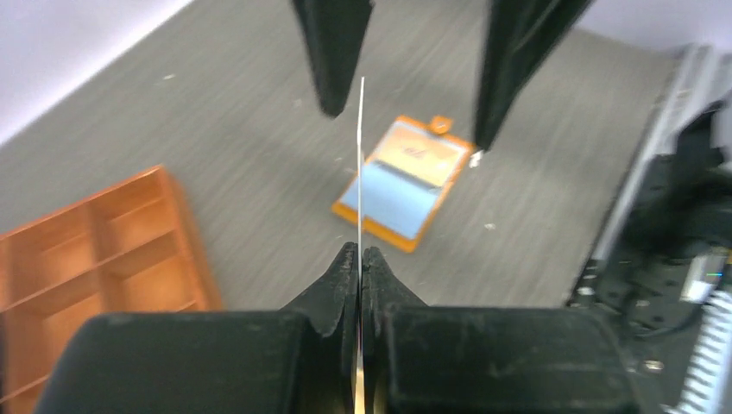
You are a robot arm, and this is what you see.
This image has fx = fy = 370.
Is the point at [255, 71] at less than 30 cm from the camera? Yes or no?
No
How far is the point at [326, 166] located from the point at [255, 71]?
20.4 cm
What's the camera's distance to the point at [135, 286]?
39.5 cm
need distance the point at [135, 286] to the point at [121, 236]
6.8 cm
